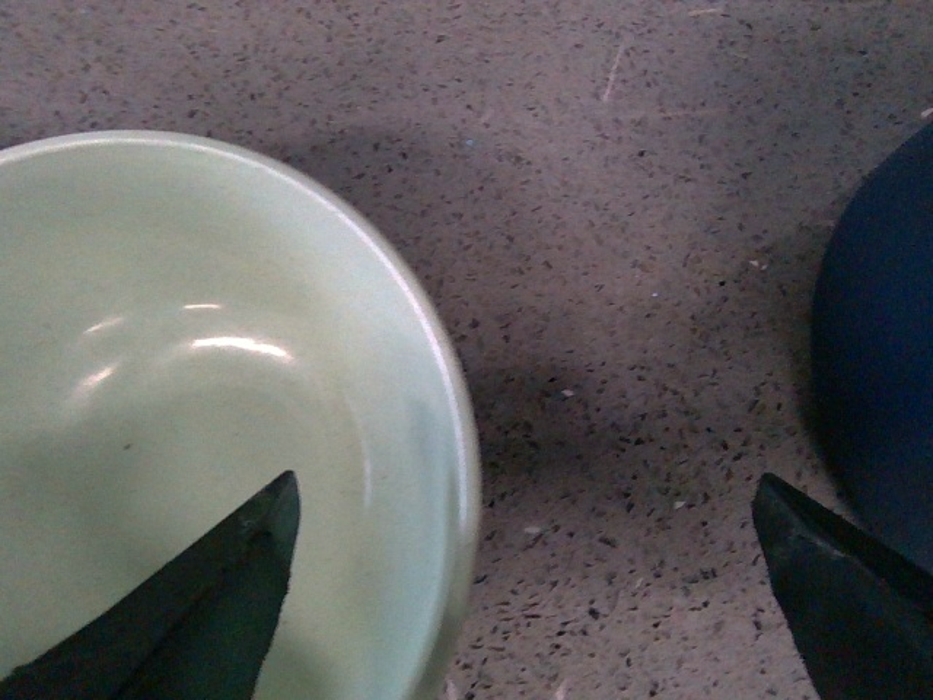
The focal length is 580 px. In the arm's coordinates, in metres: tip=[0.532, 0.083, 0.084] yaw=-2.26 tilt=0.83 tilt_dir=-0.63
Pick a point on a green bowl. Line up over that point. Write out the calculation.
Green bowl: pixel (212, 328)
Where the gripper would land: (509, 501)
Offset right in the picture ~ -0.074 m
Offset up in the picture ~ 0.039 m
Picture right, in the arm's axes = (cos(yaw), sin(yaw)) = (cos(-2.26), sin(-2.26)) = (-0.636, -0.772)
Picture up, in the arm's axes = (-sin(yaw), cos(yaw)) = (0.772, -0.636)
Move = offset right * picture right + offset up * picture up = -0.074 * (-0.636, -0.772) + 0.039 * (0.772, -0.636) = (0.077, 0.032) m
Goal = tip + move = (0.532, 0.083) + (0.077, 0.032) = (0.609, 0.115) m
Length of the move = sqrt(0.077**2 + 0.032**2) = 0.083 m
Lined up before the move (within 0.02 m)? 0.083 >= 0.02, so no
